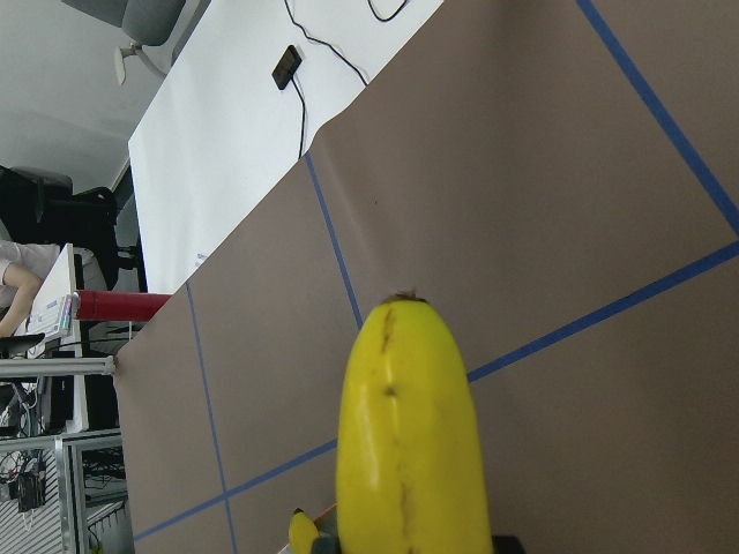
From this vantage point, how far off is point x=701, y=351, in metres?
0.41 m

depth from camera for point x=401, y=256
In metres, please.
0.64 m

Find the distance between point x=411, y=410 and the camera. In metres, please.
0.14 m

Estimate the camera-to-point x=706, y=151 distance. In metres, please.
0.42 m

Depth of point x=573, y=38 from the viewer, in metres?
0.50 m

